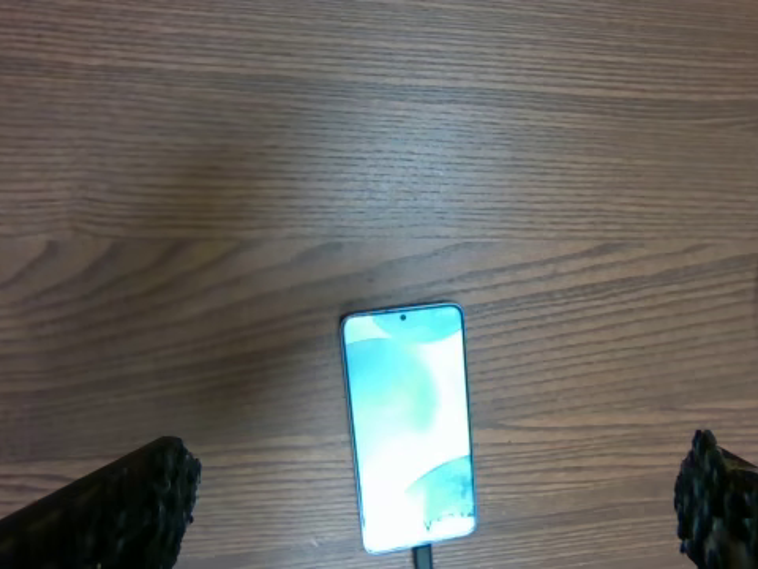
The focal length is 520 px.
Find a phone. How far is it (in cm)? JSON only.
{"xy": [401, 342], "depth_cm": 30.9}
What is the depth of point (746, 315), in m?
0.379
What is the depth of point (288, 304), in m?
0.300
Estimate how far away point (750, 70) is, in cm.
35.1
